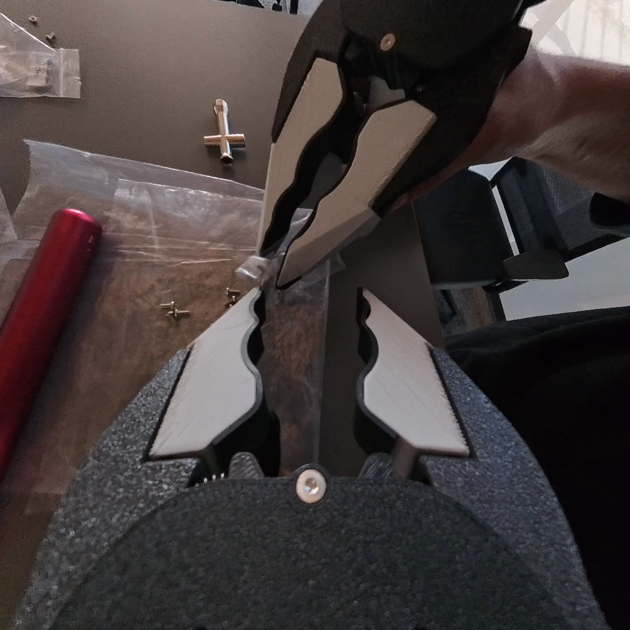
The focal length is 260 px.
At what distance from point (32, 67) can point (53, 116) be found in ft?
0.111

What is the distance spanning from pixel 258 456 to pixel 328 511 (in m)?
0.098

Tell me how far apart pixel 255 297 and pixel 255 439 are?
64mm

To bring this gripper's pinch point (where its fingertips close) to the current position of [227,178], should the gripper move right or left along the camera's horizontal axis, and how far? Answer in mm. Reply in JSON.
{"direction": "left", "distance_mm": 58}

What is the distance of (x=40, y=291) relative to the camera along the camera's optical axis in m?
0.122

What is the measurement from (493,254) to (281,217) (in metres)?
1.158

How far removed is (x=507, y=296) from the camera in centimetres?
126.3

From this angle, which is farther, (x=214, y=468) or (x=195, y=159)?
(x=195, y=159)

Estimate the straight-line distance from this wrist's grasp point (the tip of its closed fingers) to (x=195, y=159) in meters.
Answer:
0.120

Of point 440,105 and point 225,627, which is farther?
point 440,105

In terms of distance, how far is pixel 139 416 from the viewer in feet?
0.225

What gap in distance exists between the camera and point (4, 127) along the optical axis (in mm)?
155

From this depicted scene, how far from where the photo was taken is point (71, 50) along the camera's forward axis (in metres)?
0.173

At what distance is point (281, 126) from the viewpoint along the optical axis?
130 mm

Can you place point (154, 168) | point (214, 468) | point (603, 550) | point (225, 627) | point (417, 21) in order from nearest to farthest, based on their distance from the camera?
point (225, 627), point (214, 468), point (417, 21), point (603, 550), point (154, 168)

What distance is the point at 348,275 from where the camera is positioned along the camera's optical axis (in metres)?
0.175

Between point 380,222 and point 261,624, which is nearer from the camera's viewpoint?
point 261,624

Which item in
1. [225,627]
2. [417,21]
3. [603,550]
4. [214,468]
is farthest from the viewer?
[603,550]

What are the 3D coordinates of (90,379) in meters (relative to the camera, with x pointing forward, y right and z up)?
(0.131, -0.111, -0.032)

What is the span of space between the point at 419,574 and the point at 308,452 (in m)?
0.108

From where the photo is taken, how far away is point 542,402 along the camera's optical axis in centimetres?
16.1

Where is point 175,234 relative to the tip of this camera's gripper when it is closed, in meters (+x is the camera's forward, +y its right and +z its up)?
(0.006, -0.084, 0.034)

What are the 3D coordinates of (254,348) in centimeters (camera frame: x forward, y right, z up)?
(10.1, -2.3, -1.3)

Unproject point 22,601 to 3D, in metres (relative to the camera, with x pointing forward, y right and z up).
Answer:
(0.107, -0.118, -0.116)

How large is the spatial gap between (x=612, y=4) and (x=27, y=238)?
2.138m

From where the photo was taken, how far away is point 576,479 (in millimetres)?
137

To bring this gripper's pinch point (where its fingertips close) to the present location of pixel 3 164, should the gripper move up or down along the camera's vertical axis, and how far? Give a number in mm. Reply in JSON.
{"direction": "up", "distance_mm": 71}
